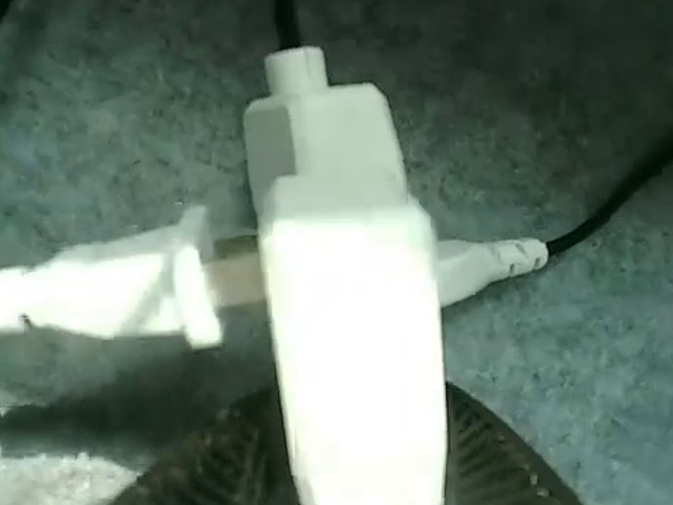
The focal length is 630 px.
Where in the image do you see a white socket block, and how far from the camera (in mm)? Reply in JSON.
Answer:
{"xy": [340, 343], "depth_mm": 91}

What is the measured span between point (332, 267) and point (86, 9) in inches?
4.01

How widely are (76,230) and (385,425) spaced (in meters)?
0.09

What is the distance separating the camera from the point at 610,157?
17.8cm

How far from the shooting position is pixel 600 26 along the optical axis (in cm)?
18.8

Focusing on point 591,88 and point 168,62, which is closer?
point 168,62

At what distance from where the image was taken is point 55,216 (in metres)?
0.14

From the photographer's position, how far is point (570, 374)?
0.16 m

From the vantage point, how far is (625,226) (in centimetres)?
17.3

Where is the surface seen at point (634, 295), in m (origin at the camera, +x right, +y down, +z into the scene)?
(0.080, 0.012, 0.168)

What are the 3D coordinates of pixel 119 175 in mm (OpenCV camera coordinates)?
(-48, -17, 144)

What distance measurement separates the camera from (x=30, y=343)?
0.431ft

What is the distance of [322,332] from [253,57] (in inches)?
3.61

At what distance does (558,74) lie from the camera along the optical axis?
180 mm

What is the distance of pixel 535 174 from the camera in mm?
170

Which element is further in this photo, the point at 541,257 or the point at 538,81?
the point at 538,81

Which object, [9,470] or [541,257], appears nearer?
[9,470]

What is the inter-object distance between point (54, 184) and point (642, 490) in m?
0.16
